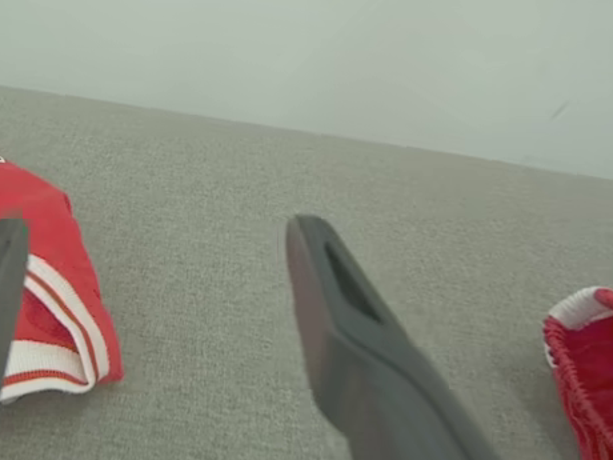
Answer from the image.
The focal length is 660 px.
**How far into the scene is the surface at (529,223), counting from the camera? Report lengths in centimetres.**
40.0 centimetres

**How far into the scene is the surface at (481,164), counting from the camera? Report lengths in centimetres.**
47.5 centimetres

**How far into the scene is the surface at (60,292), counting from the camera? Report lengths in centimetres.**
21.1 centimetres

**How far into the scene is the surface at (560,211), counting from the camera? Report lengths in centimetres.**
42.6 centimetres

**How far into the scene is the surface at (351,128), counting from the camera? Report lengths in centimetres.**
64.2 centimetres

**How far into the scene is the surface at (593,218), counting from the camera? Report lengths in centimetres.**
43.2 centimetres

